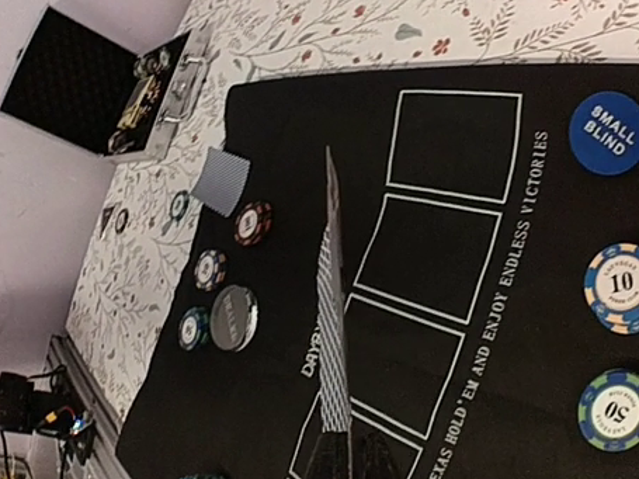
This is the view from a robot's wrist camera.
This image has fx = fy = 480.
> Say whether pixel <55, 304> is located less than 43 cm from the camera that shot this. True or false?
false
> Say whether pixel <291, 153> is located less than 21 cm from the camera that shot this. True or false?
false
> Say whether pixel <573, 108> is located less than 45 cm from the camera that shot this. True or false?
true
> Say whether pixel <475, 257> is located less than 18 cm from the camera that shot this. True or false?
false
> Say whether pixel <31, 56> is located less than 30 cm from the camera that shot this. True or false?
false
> Say whether pixel <440, 3> is located less than 60 cm from the camera that shot this. True or false?
true
> Tell me how far into the scene pixel <532, 337> sits, measured from the camera.
about 24.5 cm
